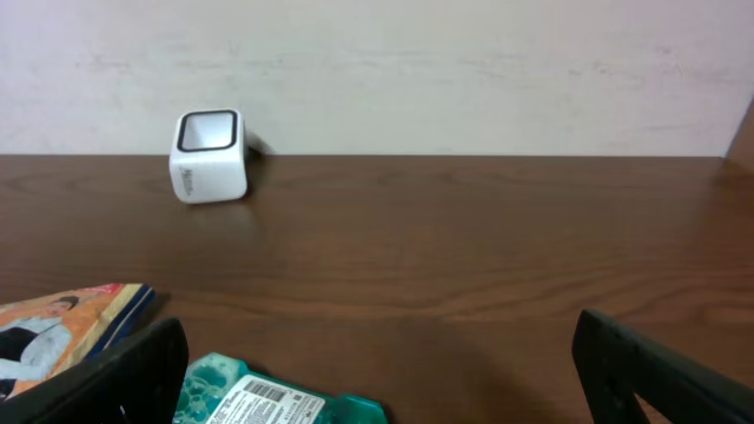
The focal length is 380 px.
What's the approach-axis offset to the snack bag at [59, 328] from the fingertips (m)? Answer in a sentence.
That'd be 0.117 meters.
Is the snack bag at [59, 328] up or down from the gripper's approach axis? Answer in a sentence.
Go down.
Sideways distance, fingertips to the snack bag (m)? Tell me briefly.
Looks like 0.203 meters left.
